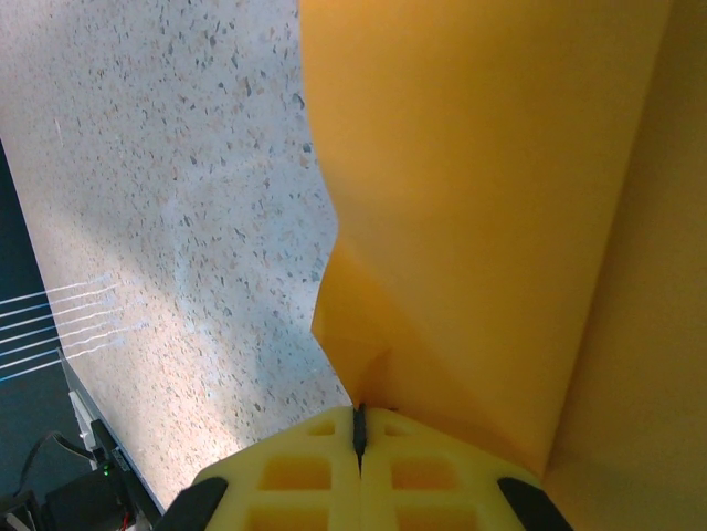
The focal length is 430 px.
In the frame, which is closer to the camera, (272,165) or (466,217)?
(466,217)

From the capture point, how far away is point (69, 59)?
224 mm

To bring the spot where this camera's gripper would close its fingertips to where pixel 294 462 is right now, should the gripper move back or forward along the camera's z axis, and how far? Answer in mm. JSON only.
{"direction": "back", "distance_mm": 22}

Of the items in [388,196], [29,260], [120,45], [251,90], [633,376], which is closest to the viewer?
[633,376]

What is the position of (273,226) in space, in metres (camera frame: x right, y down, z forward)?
(-0.023, -0.012, 0.120)

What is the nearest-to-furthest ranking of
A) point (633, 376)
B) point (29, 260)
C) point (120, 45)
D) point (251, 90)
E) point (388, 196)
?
1. point (633, 376)
2. point (388, 196)
3. point (251, 90)
4. point (120, 45)
5. point (29, 260)

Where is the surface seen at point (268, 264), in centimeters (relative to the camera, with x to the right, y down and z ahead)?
(-2.5, -0.1, 12.8)

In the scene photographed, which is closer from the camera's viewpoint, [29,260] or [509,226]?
[509,226]

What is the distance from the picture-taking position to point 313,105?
95mm

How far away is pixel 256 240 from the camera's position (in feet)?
0.423

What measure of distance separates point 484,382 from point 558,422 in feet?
0.045

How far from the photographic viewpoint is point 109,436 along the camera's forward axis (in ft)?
1.556

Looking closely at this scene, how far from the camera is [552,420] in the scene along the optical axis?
0.072 metres

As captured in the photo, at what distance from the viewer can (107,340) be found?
343 millimetres

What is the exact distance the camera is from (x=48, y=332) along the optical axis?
2.059 ft

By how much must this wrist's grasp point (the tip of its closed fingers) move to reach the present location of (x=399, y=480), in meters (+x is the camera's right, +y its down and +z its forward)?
(0.006, 0.000, -0.022)

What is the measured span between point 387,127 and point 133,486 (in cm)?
46.1

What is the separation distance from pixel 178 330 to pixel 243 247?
3.61 inches

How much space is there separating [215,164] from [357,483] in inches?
4.21

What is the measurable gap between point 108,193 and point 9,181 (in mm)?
441

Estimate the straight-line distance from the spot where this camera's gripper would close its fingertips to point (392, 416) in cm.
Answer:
1.3

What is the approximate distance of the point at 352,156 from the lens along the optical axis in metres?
0.090

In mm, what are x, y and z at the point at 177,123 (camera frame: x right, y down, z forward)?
(-61, -51, 148)

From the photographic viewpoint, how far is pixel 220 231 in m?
0.146

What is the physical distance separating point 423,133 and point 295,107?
0.038 m

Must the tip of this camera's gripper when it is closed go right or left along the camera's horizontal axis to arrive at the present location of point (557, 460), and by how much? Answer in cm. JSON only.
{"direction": "right", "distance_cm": 3.4}

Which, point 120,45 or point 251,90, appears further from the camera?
point 120,45
